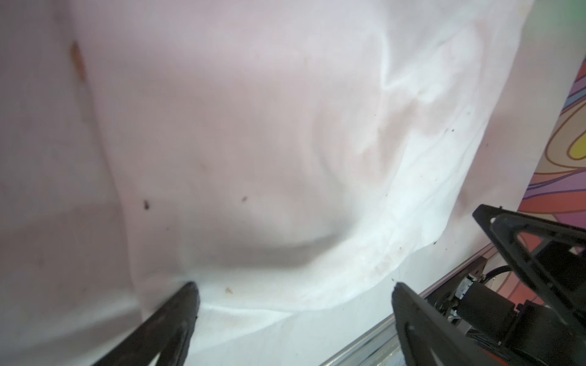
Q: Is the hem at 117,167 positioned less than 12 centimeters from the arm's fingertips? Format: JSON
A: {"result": true}
